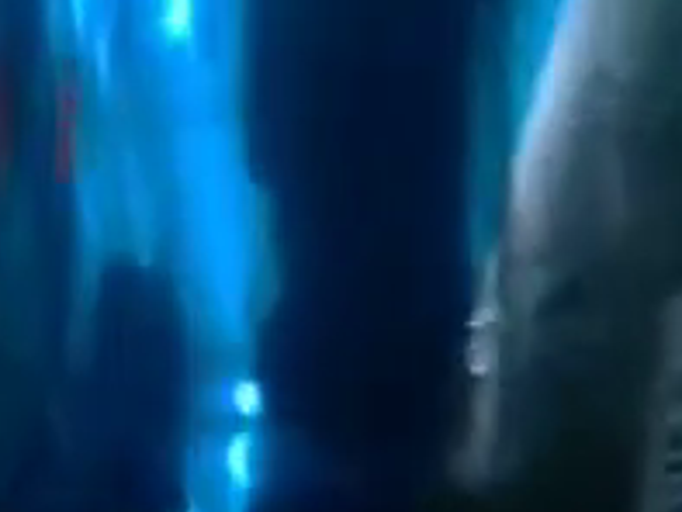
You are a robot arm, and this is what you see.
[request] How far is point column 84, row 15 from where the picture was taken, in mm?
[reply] About 61mm
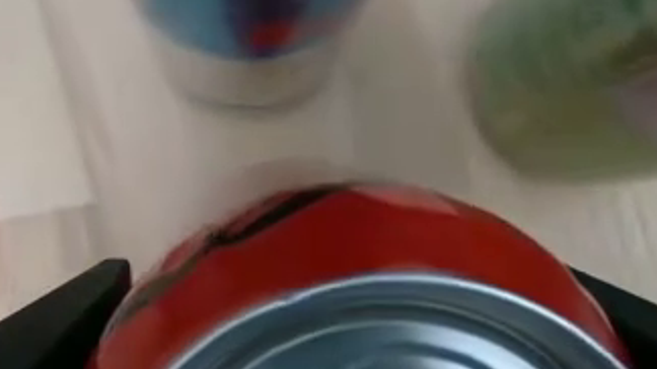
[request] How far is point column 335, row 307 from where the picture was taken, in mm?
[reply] About 61mm
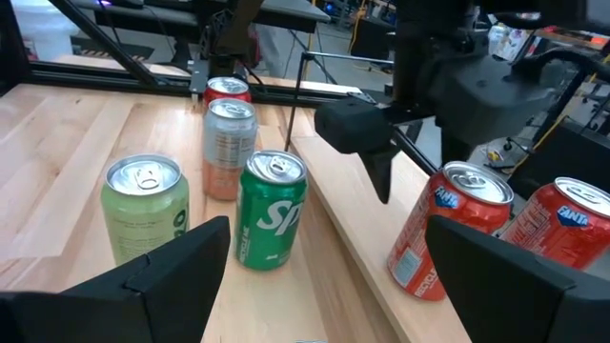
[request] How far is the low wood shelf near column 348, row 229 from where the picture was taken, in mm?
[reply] About 352mm
